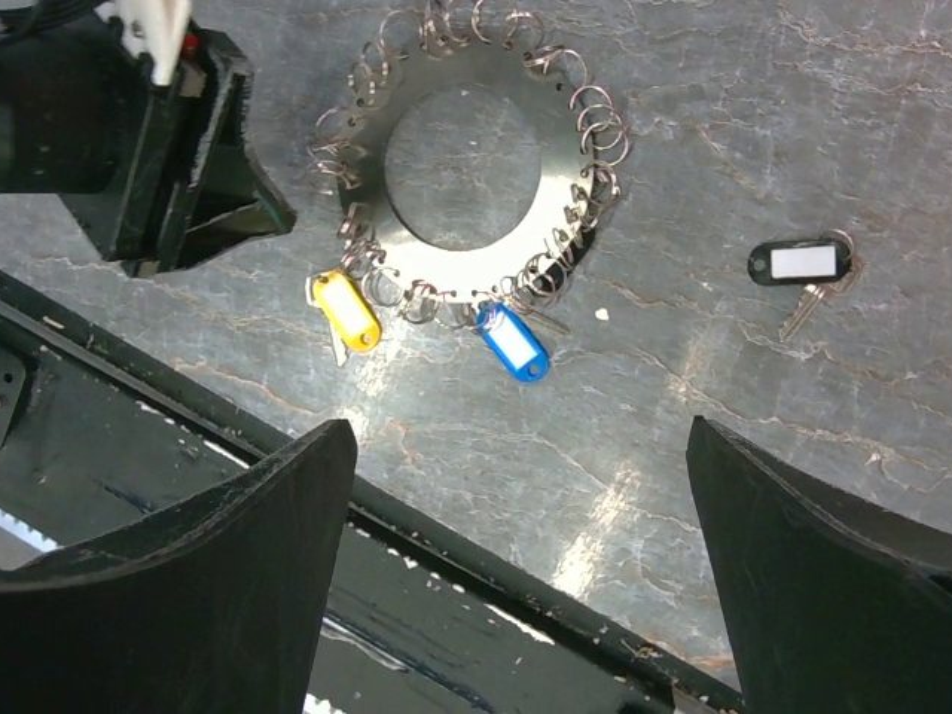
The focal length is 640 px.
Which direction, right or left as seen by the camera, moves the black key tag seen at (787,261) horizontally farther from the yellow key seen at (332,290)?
Right.
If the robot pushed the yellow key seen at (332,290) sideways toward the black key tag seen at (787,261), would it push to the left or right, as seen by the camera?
Right.
